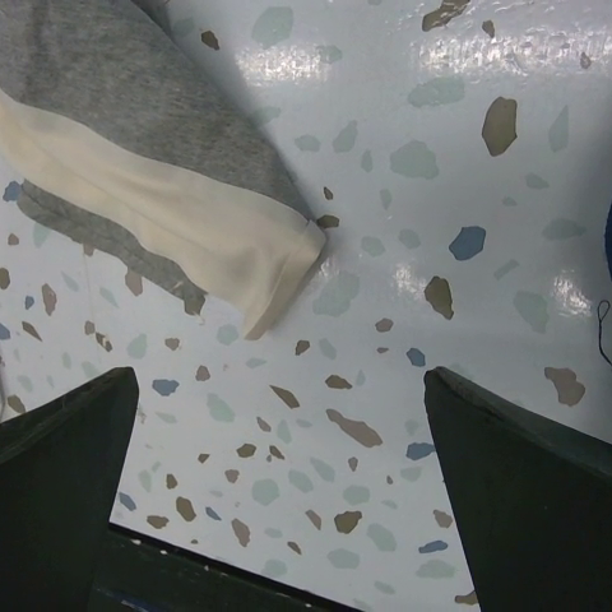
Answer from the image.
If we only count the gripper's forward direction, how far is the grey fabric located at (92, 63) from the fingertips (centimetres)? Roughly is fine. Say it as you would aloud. twelve centimetres
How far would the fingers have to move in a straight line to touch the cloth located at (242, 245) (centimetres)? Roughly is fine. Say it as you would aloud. eight centimetres
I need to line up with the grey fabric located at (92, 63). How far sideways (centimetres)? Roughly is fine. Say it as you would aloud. left: eight centimetres
